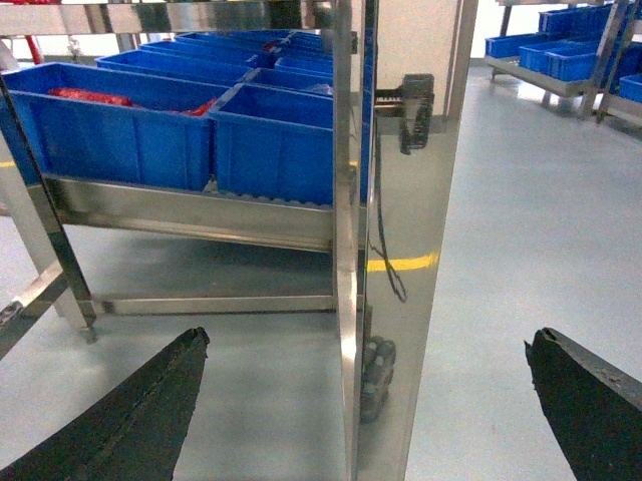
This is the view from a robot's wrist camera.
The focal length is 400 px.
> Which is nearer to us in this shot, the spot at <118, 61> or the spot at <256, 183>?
spot at <256, 183>
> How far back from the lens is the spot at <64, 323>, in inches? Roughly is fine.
37
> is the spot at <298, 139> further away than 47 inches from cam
no
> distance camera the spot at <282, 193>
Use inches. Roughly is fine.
35
